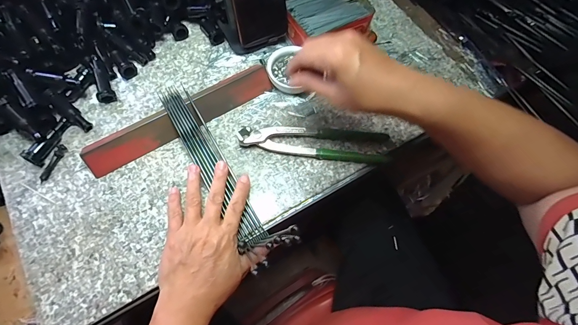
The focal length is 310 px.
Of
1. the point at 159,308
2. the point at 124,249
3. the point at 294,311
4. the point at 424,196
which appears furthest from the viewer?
the point at 424,196

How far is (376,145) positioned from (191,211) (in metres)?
0.257

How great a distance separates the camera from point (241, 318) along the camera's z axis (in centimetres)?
99.2

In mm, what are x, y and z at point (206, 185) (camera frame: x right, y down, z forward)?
(-102, 28, 382)

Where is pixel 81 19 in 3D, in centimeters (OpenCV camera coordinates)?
(-29.8, -20.5, 43.3)

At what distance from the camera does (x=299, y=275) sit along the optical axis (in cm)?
106.1

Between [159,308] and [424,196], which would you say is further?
[424,196]

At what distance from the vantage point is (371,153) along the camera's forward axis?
0.428 metres

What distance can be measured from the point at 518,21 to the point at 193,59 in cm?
53.2

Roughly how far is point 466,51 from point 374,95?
14.07 inches

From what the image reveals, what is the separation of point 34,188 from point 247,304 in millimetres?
776

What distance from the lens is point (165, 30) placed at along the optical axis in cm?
45.8

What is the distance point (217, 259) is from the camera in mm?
335

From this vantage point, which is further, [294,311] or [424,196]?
[424,196]

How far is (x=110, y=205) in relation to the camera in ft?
1.229

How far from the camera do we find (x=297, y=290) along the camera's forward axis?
3.477 feet

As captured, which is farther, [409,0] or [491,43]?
[409,0]

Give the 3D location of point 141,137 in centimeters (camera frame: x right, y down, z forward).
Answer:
(-19.1, -3.3, 39.7)

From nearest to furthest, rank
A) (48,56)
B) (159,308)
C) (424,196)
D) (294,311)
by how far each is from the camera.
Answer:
(159,308), (48,56), (294,311), (424,196)

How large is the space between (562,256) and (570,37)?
15.80 inches

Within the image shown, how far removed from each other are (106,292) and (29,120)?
0.233 m

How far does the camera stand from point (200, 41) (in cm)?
48.5

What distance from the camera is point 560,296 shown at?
10.56 inches
